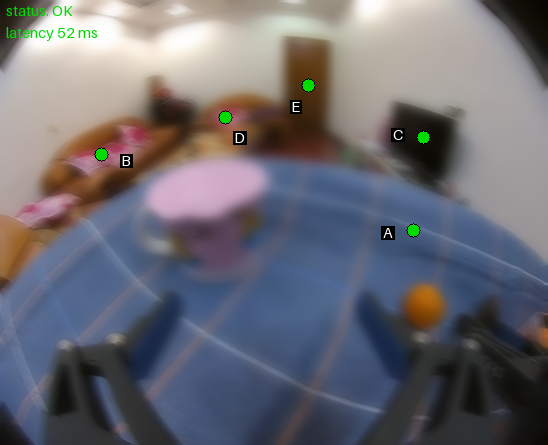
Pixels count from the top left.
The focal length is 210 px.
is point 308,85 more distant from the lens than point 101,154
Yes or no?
Yes.
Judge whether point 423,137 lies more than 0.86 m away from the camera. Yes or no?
Yes.
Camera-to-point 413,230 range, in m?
0.18 m.
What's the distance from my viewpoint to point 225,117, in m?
2.78 m.
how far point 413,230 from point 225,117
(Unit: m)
3.23 m.
